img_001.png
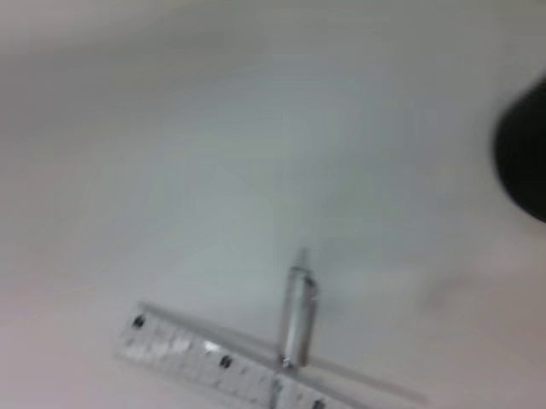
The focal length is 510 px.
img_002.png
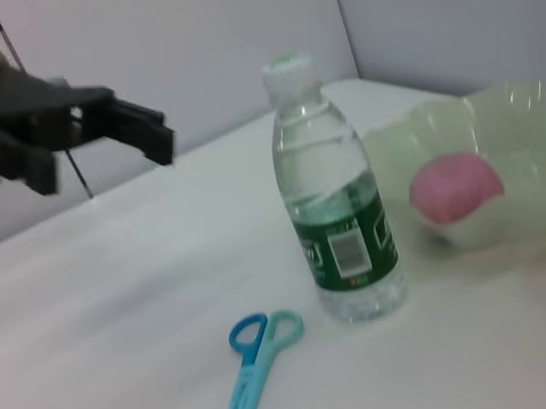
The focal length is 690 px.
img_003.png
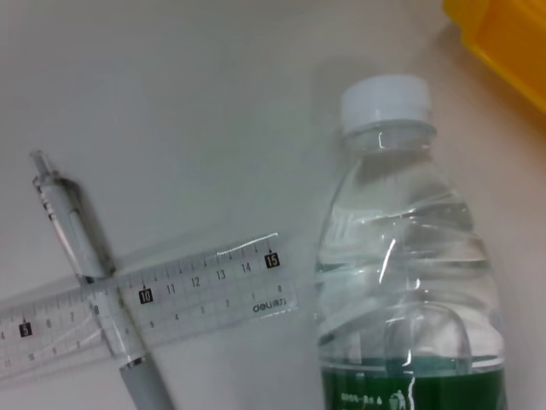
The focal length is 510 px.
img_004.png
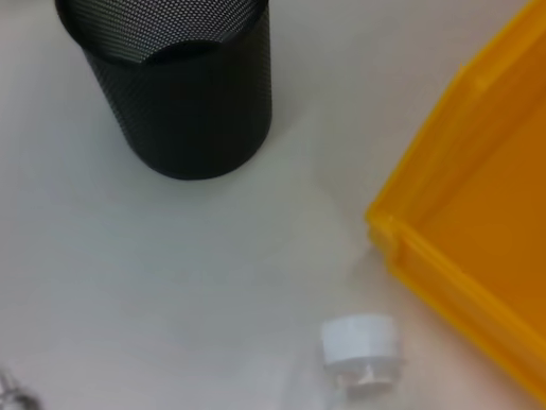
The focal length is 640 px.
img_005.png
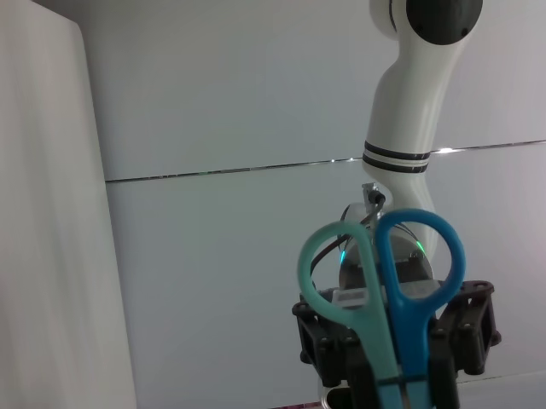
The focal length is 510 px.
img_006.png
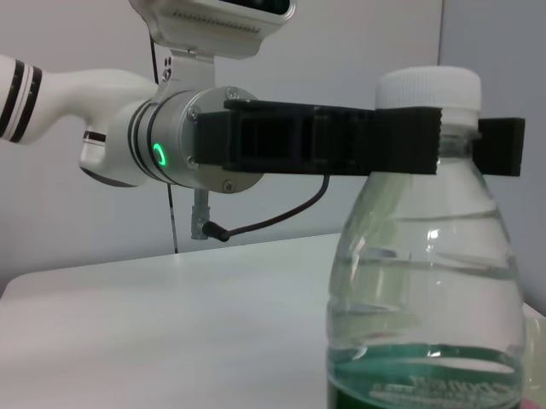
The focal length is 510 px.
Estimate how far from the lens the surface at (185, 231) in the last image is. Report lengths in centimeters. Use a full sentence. Along the camera's viewing axis, the surface at (185, 231) in the last image is 75.3 cm out.
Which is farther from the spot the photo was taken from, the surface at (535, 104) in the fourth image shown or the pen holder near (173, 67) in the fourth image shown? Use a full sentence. Of the surface at (535, 104) in the fourth image shown and the pen holder near (173, 67) in the fourth image shown, the camera is farther from the surface at (535, 104) in the fourth image shown.
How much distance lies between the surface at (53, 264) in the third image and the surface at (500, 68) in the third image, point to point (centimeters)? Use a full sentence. The Euclidean distance from the surface at (53, 264) in the third image to the surface at (500, 68) in the third image measures 18.6 cm.
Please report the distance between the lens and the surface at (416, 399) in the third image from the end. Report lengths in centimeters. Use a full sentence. The camera sees the surface at (416, 399) in the third image from the end at a depth of 27.9 cm.
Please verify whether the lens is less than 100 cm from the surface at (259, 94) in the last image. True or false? true
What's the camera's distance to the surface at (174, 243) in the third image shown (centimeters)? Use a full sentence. Judging by eye, the surface at (174, 243) in the third image shown is 20.8 cm from the camera.
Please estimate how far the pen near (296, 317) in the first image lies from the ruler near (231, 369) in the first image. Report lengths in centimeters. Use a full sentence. The 3D distance between the pen near (296, 317) in the first image and the ruler near (231, 369) in the first image comes to 4.1 cm.
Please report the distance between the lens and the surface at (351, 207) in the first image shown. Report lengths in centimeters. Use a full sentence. The camera sees the surface at (351, 207) in the first image shown at a depth of 27.9 cm.
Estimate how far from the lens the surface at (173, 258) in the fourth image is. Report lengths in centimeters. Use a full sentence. The z-distance from the camera to the surface at (173, 258) in the fourth image is 30.5 cm.
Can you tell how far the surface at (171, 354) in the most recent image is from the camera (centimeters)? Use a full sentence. The estimated depth of the surface at (171, 354) in the most recent image from the camera is 51.9 cm.
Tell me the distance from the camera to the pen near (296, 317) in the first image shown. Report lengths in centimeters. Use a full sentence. Measured from the camera, the pen near (296, 317) in the first image shown is 26.0 cm away.
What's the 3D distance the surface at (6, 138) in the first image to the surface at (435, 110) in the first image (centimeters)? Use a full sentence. The segment joining the surface at (6, 138) in the first image and the surface at (435, 110) in the first image has a length of 23.6 cm.
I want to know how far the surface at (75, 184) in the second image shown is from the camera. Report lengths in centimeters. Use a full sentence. The estimated depth of the surface at (75, 184) in the second image shown from the camera is 85.5 cm.
